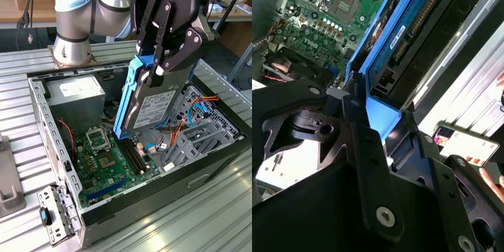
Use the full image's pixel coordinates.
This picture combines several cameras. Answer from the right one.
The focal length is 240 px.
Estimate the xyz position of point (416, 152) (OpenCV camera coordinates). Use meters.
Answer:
(0.019, 0.013, 0.119)

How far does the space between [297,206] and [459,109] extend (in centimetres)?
51.2

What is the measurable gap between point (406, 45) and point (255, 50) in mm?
322

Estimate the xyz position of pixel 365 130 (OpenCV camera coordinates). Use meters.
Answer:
(-0.005, 0.002, 0.095)

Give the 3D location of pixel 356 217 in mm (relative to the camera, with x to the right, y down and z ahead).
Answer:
(-6, 24, 65)

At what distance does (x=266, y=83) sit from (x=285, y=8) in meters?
0.170

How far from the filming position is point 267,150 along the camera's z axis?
0.090 metres

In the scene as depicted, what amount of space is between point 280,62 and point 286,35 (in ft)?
0.338

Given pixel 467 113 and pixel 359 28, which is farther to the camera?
pixel 467 113

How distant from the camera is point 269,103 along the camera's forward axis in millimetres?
84

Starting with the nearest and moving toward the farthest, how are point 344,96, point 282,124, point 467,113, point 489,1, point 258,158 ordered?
point 258,158 < point 282,124 < point 344,96 < point 489,1 < point 467,113

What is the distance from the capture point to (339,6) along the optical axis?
395 mm

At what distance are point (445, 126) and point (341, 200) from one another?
493mm

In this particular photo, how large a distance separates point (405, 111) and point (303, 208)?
3.85 inches

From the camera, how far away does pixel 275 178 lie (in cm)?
61.3

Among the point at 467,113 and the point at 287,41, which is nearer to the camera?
the point at 287,41

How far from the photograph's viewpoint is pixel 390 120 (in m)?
0.147

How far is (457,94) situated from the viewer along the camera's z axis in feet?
1.672

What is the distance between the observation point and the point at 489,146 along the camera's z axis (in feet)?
1.892

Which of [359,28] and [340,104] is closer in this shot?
[340,104]

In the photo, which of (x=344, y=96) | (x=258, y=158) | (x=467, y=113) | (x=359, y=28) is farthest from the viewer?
(x=467, y=113)

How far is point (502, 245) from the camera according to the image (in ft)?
0.292

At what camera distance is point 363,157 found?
0.081m
